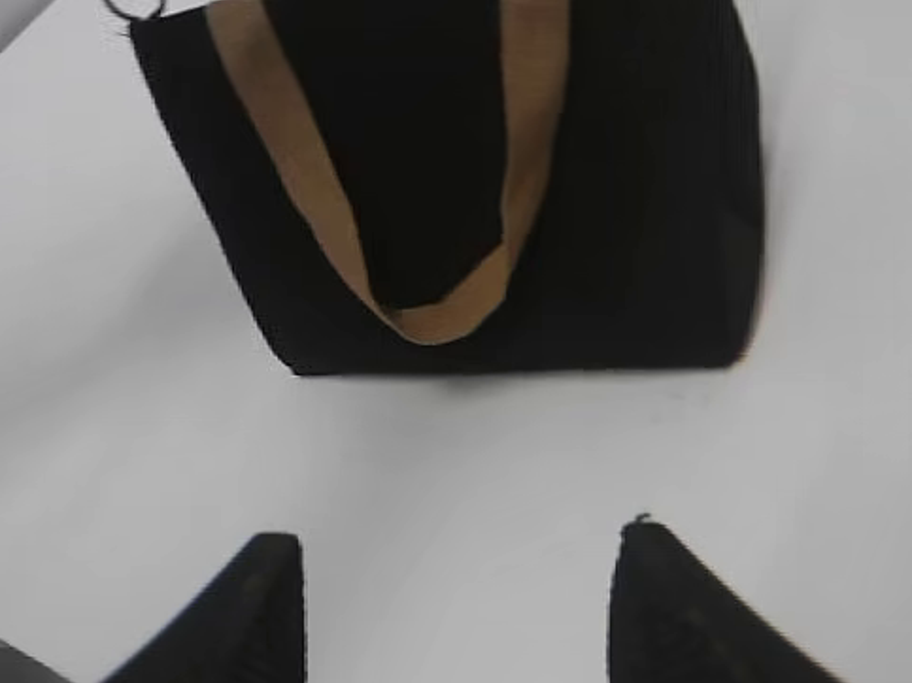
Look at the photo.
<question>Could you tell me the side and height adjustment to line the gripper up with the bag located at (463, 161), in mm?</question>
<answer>right by 8 millimeters, up by 8 millimeters</answer>
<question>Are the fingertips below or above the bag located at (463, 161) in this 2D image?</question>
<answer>below</answer>
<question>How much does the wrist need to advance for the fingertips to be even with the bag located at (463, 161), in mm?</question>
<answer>295 millimeters</answer>
